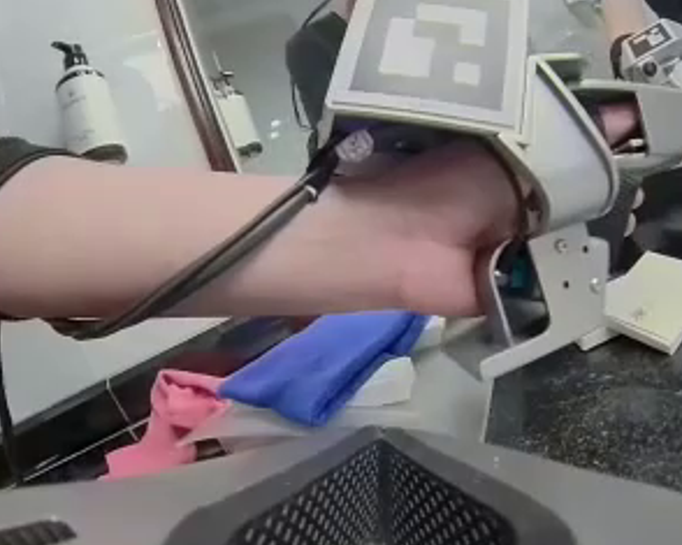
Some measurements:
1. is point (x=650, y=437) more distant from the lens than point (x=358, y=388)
no
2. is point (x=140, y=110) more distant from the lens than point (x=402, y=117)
yes
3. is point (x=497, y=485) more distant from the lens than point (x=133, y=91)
no
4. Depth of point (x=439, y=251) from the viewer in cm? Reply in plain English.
It's 13.4 centimeters away.
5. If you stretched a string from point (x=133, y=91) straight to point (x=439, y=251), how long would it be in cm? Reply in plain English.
The distance is about 46.7 centimeters.
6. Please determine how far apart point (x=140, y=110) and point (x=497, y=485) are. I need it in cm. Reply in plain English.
Close to 51.4 centimeters.
